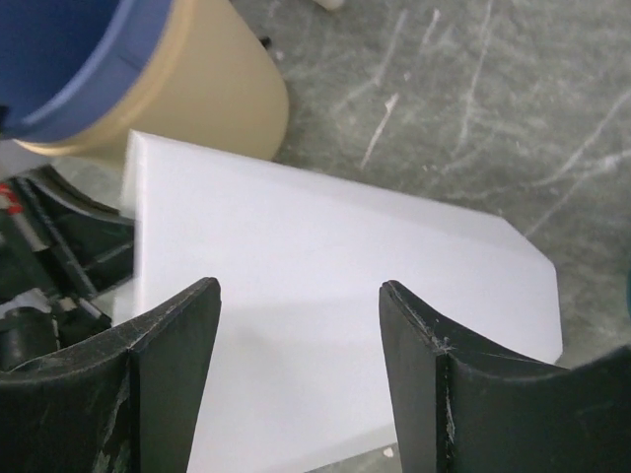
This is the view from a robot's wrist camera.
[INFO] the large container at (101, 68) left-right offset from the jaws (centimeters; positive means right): -15
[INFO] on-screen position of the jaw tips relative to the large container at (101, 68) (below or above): below
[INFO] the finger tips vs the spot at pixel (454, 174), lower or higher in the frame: lower
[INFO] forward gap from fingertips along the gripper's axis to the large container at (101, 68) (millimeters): 197
